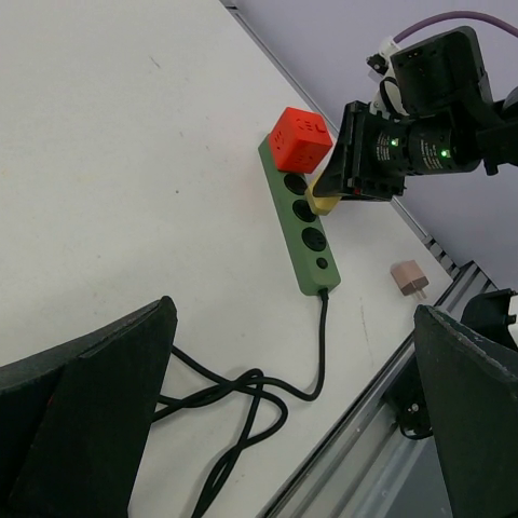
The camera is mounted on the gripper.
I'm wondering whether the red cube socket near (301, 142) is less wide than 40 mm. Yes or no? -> no
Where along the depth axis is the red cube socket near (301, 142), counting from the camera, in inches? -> Estimated at 21.2 in.
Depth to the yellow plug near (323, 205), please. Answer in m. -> 0.531 m or so.
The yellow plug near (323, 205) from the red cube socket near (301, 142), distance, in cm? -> Around 8.6 cm.
